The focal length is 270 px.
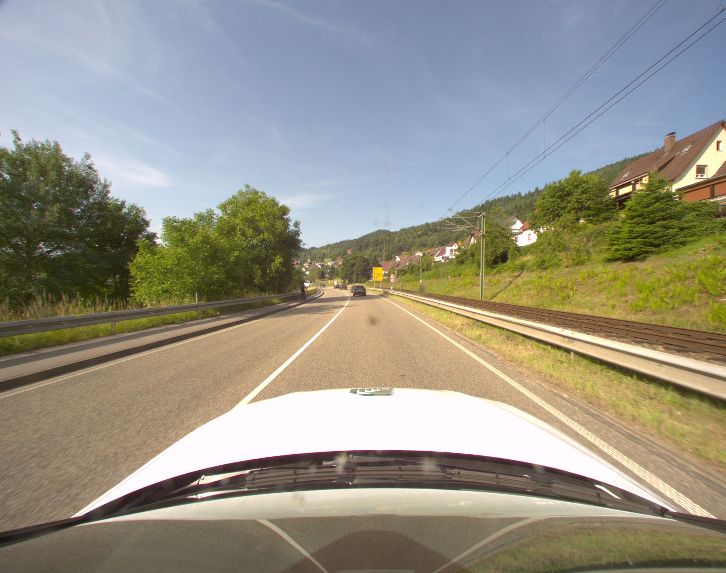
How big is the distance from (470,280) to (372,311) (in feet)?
88.9

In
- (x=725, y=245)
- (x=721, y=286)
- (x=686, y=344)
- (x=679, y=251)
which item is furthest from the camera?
(x=679, y=251)

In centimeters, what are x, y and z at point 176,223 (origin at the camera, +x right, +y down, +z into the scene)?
(-955, -300, 1349)

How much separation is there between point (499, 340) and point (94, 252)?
3032 cm

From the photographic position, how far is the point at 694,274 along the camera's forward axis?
11.5m

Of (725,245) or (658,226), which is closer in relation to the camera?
(725,245)

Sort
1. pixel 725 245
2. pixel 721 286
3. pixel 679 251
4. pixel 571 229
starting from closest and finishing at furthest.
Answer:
pixel 721 286 < pixel 725 245 < pixel 679 251 < pixel 571 229

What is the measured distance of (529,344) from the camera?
5.38 meters

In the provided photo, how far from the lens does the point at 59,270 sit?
1805 cm

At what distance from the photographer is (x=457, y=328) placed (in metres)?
8.24

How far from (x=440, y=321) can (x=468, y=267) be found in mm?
38596

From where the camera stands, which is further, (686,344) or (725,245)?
(725,245)

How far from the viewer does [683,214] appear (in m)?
17.5

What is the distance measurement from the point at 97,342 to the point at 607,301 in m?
19.8

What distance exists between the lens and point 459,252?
168 feet

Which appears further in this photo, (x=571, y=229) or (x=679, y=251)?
(x=571, y=229)

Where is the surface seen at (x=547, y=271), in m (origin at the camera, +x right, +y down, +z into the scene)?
(15.07, -1.14, 22.85)

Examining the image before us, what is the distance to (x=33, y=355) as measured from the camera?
17.9 ft

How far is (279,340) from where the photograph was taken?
24.4ft

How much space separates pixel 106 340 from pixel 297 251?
23.6 m

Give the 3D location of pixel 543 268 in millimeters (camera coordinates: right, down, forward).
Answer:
(15332, -1430, 23690)

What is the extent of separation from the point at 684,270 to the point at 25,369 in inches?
831

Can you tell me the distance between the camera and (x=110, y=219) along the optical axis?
858 inches
